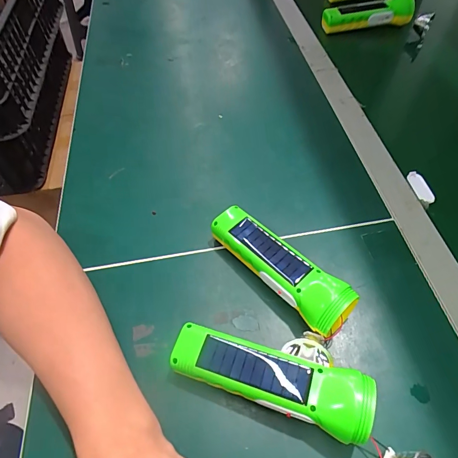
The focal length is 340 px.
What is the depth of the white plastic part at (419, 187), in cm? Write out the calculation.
Edges: (410, 171), (431, 204)
Physical size ≈ 4.9 cm
Size in pixels = sqrt((431 - 410)^2 + (204 - 171)^2) = 39 px
Distance = focal length * physical size / size in pixels = 340 * 4.9 / 39 = 42.7 cm
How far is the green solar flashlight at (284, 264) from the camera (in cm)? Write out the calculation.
Edges: (211, 223), (346, 319)
Physical size ≈ 16.8 cm
Size in pixels = sqrt((346 - 211)^2 + (319 - 223)^2) = 166 px
Distance = focal length * physical size / size in pixels = 340 * 16.8 / 166 = 34.4 cm
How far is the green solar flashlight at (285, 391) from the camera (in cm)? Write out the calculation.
Edges: (178, 333), (374, 417)
Physical size ≈ 17.9 cm
Size in pixels = sqrt((374 - 178)^2 + (417 - 333)^2) = 213 px
Distance = focal length * physical size / size in pixels = 340 * 17.9 / 213 = 28.6 cm
